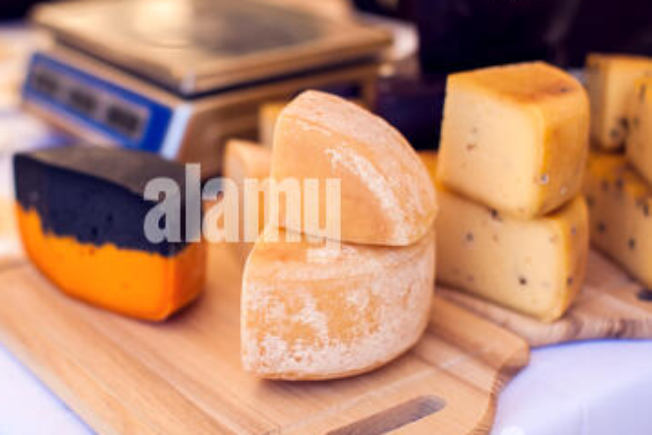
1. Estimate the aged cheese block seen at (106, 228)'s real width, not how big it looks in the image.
approx. 12.1 cm
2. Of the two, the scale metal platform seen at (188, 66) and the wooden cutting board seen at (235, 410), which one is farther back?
the scale metal platform
